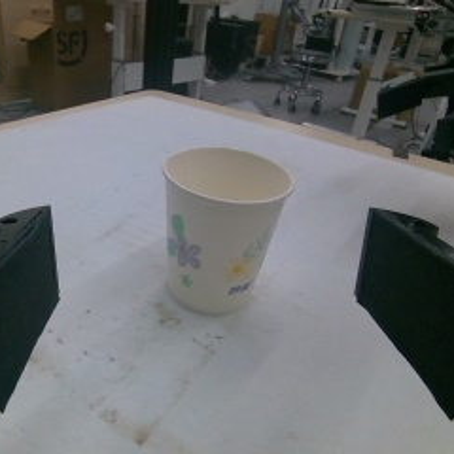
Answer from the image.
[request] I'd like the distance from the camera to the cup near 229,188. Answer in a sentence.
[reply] I'd say 25.5 cm.
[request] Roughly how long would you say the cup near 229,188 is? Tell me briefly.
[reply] Somewhere around 9.8 cm.
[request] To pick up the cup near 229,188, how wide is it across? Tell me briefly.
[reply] Around 5.7 cm across.
